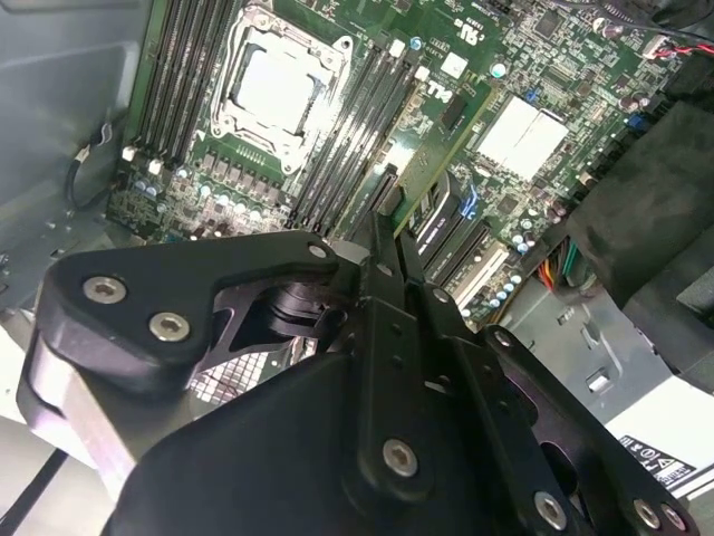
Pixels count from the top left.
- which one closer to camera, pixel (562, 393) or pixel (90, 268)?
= pixel (90, 268)
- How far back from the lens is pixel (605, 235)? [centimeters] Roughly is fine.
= 26
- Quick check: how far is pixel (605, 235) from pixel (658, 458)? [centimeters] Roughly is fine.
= 13
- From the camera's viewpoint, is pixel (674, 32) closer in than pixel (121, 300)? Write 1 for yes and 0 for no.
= 0
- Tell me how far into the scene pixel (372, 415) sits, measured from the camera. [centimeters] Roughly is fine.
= 7
